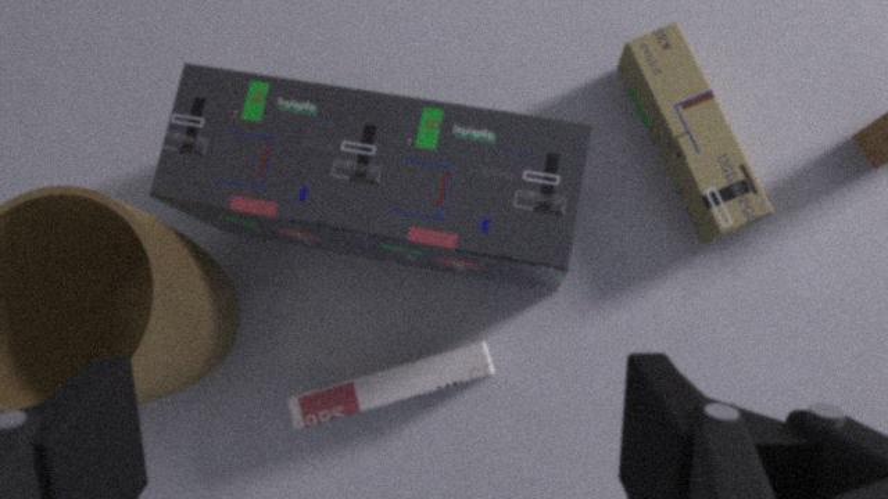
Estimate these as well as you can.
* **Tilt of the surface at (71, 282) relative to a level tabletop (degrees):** 83
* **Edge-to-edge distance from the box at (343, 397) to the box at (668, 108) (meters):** 0.107
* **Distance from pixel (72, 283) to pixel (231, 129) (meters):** 0.108
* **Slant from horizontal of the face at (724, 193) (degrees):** 0
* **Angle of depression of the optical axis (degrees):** 79
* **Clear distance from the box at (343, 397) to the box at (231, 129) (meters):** 0.028
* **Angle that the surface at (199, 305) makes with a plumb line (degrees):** 2
